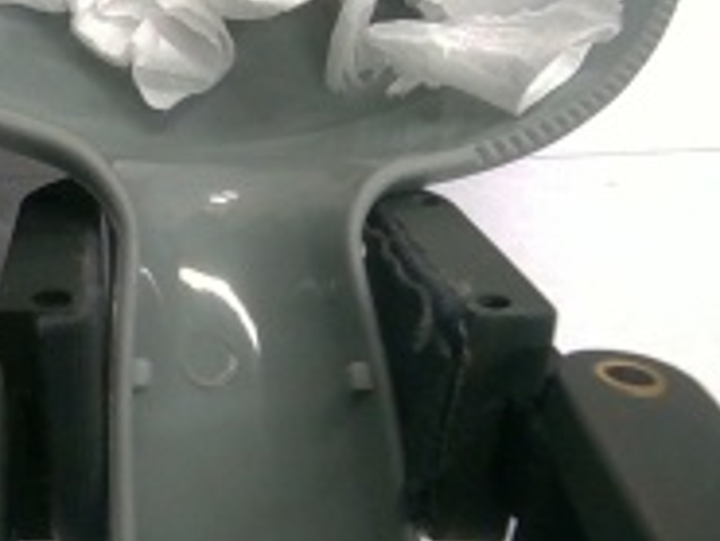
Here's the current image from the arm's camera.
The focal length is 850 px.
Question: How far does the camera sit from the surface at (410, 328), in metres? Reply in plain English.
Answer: Relative to the camera, the surface at (410, 328) sits at a depth of 0.09 metres.

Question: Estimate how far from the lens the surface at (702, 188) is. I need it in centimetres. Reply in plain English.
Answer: The estimated depth of the surface at (702, 188) from the camera is 24 centimetres.

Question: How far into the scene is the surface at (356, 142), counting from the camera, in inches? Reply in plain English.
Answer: The estimated depth of the surface at (356, 142) from the camera is 5 inches.

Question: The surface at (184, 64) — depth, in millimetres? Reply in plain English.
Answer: The surface at (184, 64) lies at roughly 124 millimetres from the camera.

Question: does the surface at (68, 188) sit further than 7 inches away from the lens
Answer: no

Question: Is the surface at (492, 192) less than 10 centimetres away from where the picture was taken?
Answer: no

